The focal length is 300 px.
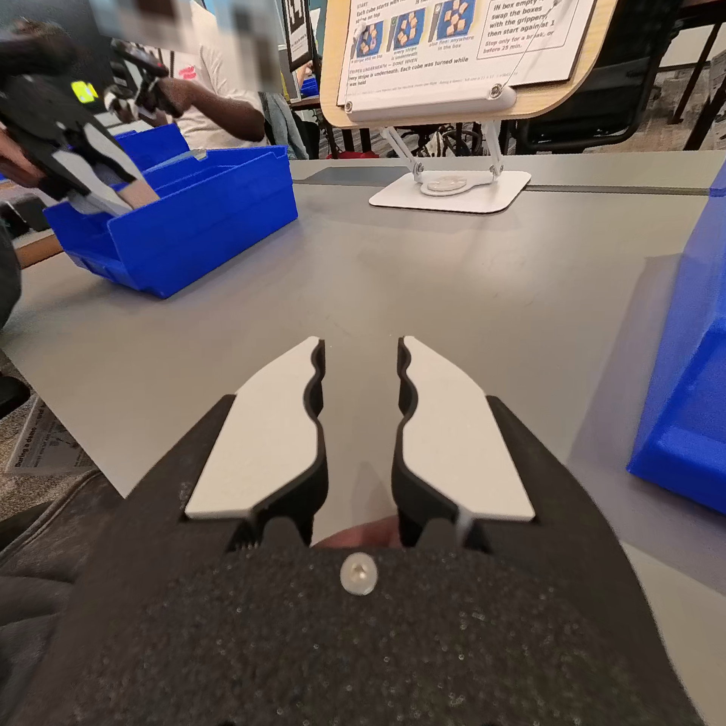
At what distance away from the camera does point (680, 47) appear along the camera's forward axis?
330.3 cm

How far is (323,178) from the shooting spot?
2.238 ft

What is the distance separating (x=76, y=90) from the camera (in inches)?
109.73

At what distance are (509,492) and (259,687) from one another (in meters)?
0.05

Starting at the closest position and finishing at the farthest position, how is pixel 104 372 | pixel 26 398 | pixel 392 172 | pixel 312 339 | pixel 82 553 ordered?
pixel 312 339, pixel 82 553, pixel 104 372, pixel 26 398, pixel 392 172

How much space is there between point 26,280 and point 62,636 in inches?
29.61

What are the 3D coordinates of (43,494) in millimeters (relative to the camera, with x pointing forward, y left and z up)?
(1079, 1131, -465)

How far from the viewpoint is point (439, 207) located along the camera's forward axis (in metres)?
0.45

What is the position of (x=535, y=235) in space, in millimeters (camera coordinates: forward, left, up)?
(357, -202, 150)

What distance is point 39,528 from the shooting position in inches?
10.79

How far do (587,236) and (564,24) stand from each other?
19.2cm

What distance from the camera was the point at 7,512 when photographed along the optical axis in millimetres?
1052

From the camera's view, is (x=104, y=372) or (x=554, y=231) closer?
(x=104, y=372)

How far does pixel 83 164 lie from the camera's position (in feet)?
1.13

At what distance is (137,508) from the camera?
2.44 inches

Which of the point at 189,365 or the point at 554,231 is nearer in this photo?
the point at 189,365

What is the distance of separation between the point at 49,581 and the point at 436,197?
600 millimetres
